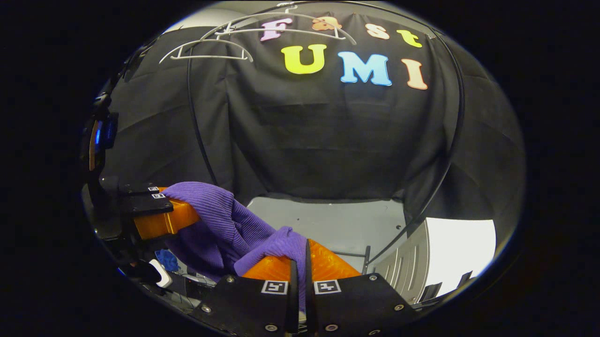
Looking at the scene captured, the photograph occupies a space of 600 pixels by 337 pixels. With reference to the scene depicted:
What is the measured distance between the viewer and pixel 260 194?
1366mm

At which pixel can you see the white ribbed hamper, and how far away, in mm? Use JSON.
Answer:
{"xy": [407, 261], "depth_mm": 341}

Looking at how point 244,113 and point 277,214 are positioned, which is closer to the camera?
point 244,113

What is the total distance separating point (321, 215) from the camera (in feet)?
3.748

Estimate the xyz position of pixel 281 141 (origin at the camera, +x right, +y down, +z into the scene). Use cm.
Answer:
(-13.9, -24.7, 103.6)

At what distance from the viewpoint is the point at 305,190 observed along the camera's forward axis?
1243 millimetres

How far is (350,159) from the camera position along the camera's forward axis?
100.1 cm

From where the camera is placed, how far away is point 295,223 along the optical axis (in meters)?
1.105

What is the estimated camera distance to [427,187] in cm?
85.7

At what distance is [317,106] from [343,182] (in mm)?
658

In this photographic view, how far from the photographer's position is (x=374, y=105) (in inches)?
30.35

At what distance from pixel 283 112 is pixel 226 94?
1.755 ft

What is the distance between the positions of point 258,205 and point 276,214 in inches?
7.87

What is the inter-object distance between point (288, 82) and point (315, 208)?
1099mm

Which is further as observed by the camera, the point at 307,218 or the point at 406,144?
the point at 307,218

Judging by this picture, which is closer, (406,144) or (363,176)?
(406,144)

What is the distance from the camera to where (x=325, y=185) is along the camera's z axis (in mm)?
1168

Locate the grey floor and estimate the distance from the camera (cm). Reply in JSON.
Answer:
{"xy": [338, 224], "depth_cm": 106.0}

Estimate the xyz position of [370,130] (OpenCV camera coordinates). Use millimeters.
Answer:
(446, -304, 864)
